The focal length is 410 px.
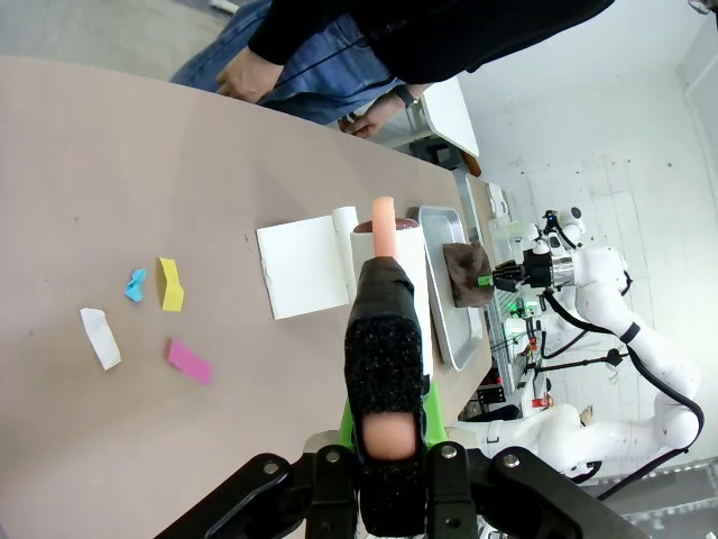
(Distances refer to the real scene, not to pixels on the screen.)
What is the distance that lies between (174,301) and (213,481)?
0.555 ft

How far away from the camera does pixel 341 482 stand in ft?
0.292

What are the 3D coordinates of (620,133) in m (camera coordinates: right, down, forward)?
(2.291, -1.246, 2.909)

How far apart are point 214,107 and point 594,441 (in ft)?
3.356

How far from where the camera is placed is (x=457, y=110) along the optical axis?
142.8 cm

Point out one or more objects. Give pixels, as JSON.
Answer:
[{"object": "lint roller", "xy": [392, 253]}]

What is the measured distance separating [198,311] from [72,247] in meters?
0.132

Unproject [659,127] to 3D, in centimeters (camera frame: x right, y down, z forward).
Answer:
(262.5, -129.5, 272.0)

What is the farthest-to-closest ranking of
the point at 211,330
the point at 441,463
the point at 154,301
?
the point at 211,330, the point at 154,301, the point at 441,463

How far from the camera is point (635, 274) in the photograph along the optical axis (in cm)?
300.7

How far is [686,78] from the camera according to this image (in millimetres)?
2475

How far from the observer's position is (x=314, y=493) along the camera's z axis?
0.085 meters

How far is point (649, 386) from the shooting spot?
2.996 meters

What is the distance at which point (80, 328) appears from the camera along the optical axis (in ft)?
0.841

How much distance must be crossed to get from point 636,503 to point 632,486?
0.276 m

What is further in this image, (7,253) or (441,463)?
(7,253)

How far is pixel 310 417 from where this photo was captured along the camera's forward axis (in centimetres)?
45.9

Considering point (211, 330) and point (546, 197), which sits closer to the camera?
point (211, 330)
